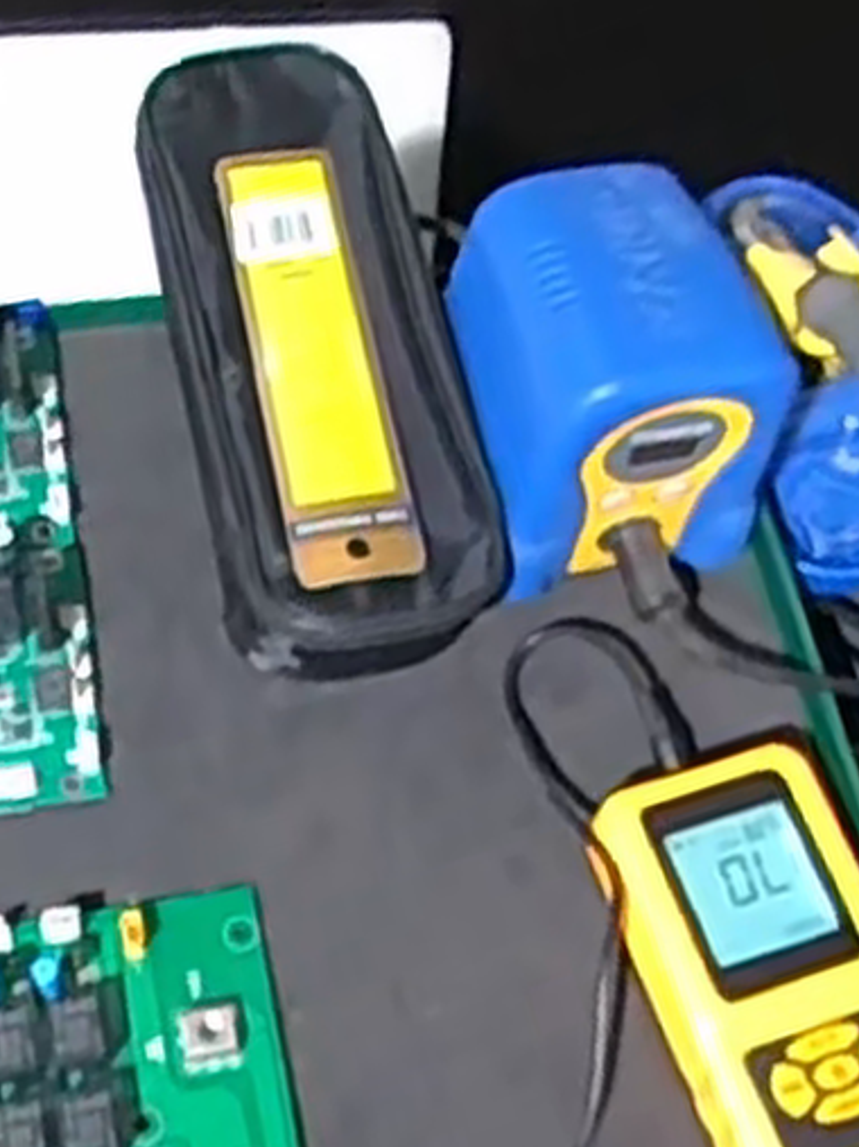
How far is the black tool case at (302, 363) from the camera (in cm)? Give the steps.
Edge pixels: (263, 46), (384, 672)
Physical size ≈ 21.9 cm
Size in pixels = √((384 − 263)² + (672 − 46)²) = 638 px
Focal length ≈ 1740 px
Depth = focal length × physical size / size in pixels = 1740 × 21.9 / 638 = 59.7 cm
